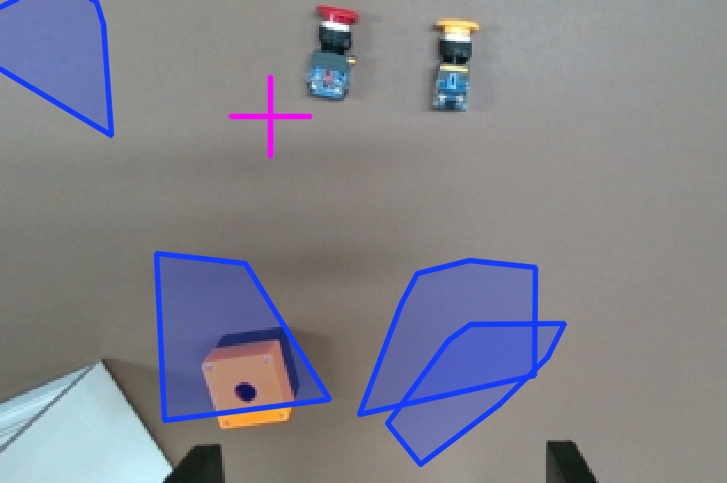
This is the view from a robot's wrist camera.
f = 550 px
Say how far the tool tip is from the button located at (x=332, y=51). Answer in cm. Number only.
41.4
